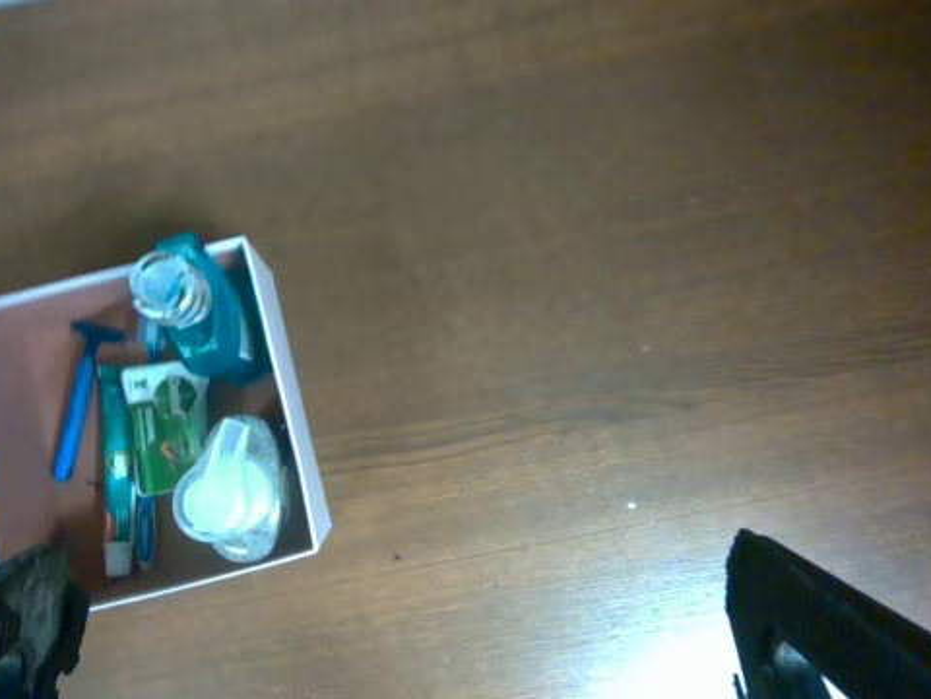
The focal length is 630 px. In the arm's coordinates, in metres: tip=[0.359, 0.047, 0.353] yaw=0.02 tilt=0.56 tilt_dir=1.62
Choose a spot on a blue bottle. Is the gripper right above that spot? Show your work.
Blue bottle: at (183, 292)
Spot straight below the gripper: (383, 463)
Gap right in the picture ≈ -0.095 m
Gap up in the picture ≈ 0.088 m
Picture right, in the arm's axes = (cos(yaw), sin(yaw)) = (cos(0.02), sin(0.02)) = (1.000, 0.020)
Picture up, in the arm's axes = (-sin(yaw), cos(yaw)) = (-0.020, 1.000)
Move = gap right × picture right + gap up × picture up = -0.095 × (1.000, 0.020) + 0.088 × (-0.020, 1.000) = (-0.097, 0.086) m
Target = tip + move = (0.359, 0.047) + (-0.097, 0.086) = (0.262, 0.133) m
Length of the move = √((-0.097)² + 0.086²) = 0.130 m
Lined up (within 0.02 m)? 0.130 ≥ 0.02, so no
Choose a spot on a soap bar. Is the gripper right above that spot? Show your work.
Soap bar: at (161, 389)
Spot straight below the gripper: (383, 463)
Gap right in the picture ≈ -0.150 m
Gap up in the picture ≈ 0.050 m
Picture right, in the arm's axes = (cos(yaw), sin(yaw)) = (cos(0.02), sin(0.02)) = (1.000, 0.020)
Picture up, in the arm's axes = (-sin(yaw), cos(yaw)) = (-0.020, 1.000)
Move = gap right × picture right + gap up × picture up = -0.150 × (1.000, 0.020) + 0.050 × (-0.020, 1.000) = (-0.151, 0.047) m
Target = tip + move = (0.359, 0.047) + (-0.151, 0.047) = (0.208, 0.094) m
Length of the move = √((-0.151)² + 0.047²) = 0.158 m
Lined up (within 0.02 m)? 0.158 ≥ 0.02, so no
